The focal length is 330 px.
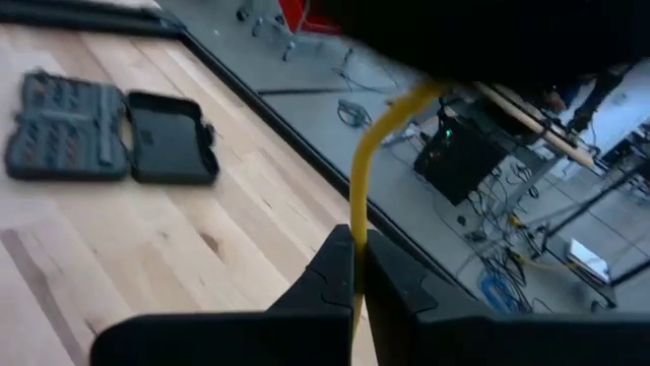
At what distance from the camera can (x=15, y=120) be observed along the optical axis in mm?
314

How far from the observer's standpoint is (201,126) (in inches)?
17.29

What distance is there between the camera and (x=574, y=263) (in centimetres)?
225.0

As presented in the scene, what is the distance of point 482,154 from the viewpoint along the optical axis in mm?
2331

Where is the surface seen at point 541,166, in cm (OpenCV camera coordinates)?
(151.8, -13.6, 230.3)

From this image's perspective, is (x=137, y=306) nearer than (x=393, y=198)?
Yes

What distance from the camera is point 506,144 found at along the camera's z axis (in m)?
2.291

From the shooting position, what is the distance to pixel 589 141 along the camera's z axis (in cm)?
216.8

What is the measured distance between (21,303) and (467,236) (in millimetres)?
2307

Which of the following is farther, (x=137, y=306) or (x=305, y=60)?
(x=305, y=60)

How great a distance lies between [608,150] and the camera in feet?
12.356

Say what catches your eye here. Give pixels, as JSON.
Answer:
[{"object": "yellow cord", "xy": [360, 175]}]

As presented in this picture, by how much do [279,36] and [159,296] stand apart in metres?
3.435

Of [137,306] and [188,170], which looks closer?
[137,306]

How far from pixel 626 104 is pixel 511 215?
7.139ft

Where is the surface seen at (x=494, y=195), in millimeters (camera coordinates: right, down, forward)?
(1373, 84, 2683)

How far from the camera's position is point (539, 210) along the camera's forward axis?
113.73 inches

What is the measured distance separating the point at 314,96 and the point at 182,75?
229.0 centimetres
